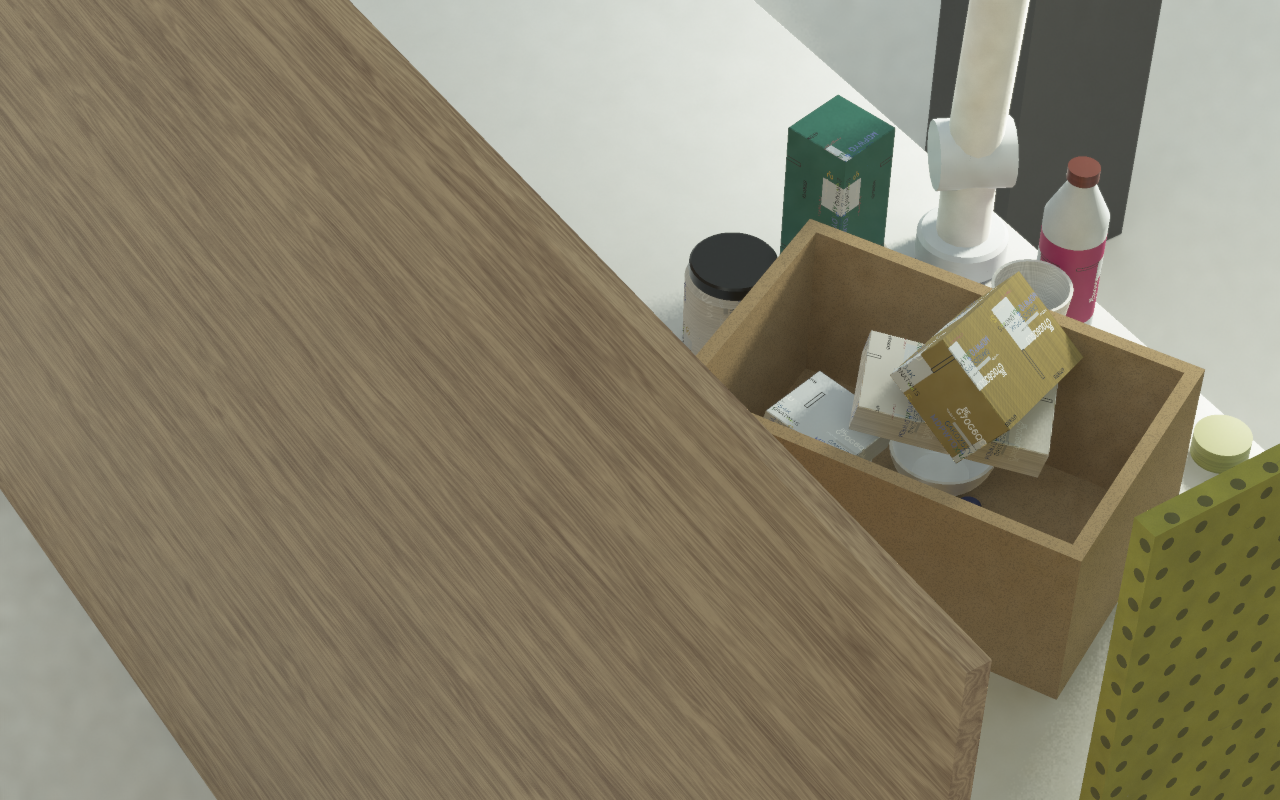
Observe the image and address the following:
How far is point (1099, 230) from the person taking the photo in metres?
2.679

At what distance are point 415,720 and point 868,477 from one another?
0.592 meters

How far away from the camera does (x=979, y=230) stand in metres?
2.791

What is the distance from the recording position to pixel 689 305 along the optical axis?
8.782 ft

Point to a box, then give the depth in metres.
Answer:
[987,367], 2.425 metres

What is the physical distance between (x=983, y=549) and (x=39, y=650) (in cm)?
170.5

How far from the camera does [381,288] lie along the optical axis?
2398 millimetres

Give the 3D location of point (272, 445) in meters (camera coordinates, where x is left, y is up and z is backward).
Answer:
(0.354, -0.044, -2.813)

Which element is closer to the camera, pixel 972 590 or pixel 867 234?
pixel 972 590

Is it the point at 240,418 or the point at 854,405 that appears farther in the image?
the point at 240,418

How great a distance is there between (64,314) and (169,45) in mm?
736

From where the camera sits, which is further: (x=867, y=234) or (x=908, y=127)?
(x=908, y=127)

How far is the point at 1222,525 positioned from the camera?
1864 millimetres

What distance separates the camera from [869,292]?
103.13 inches

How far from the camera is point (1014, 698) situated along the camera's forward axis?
244.3cm

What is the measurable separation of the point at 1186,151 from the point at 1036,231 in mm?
409

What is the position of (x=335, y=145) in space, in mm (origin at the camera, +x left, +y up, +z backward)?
(246, 206, -2363)

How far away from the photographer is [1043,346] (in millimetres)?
2490
